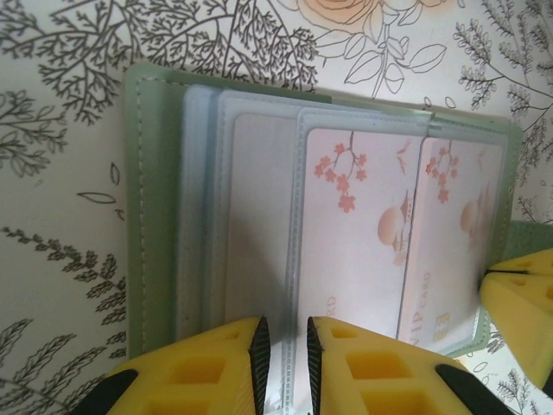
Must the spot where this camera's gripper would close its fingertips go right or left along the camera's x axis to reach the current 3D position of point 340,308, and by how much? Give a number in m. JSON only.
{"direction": "right", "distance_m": 0.019}

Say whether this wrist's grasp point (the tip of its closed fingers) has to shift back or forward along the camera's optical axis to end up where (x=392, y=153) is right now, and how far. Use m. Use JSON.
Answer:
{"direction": "forward", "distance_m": 0.019}

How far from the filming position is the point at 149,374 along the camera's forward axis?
0.206 feet

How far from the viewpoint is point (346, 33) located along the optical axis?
4.13 inches

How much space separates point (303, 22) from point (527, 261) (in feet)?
0.425

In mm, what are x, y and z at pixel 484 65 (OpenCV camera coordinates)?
(85, -59, 139)

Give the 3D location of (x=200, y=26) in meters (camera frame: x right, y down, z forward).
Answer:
(-0.020, -0.046, 0.085)

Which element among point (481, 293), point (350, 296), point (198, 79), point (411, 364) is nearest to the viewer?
point (411, 364)

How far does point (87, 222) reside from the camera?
7.9 centimetres

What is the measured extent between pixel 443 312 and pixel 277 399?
0.079 metres

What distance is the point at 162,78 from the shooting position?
8.1 centimetres

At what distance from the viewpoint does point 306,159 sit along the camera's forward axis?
9.6cm

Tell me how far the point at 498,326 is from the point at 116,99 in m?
0.158

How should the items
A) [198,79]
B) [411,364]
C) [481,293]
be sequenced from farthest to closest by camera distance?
[481,293]
[198,79]
[411,364]

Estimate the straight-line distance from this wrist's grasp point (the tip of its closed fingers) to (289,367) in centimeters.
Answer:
2.0

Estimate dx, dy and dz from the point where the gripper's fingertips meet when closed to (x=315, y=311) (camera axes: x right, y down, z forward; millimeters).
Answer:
(10, -2, 13)

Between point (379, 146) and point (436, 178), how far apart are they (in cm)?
3.1

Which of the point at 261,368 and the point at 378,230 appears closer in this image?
the point at 261,368

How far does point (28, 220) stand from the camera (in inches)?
2.88

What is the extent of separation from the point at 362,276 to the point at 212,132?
6.8 centimetres

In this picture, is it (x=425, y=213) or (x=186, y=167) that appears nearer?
(x=186, y=167)

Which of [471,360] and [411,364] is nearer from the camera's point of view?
[411,364]

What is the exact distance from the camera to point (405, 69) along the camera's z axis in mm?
119

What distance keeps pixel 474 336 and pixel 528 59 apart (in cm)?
13.1

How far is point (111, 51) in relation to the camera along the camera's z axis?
0.076m

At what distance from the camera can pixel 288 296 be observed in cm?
10.0

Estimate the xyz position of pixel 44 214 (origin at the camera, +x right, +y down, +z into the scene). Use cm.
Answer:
(-5.3, 0.2, 7.5)
